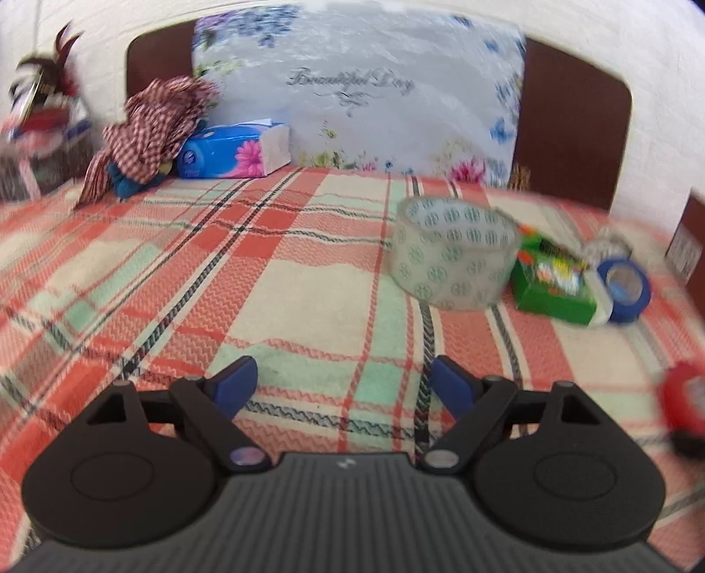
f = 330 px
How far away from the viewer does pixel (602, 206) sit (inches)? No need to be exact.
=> 16 in, roughly.
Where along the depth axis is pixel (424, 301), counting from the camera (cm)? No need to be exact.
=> 20 cm from the camera.
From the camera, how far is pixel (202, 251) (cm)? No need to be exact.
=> It's about 23 cm away.
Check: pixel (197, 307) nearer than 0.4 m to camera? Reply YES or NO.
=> YES.
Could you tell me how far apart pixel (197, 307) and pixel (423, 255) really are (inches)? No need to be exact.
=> My estimate is 5 in.
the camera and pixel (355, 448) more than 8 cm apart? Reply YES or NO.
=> YES.
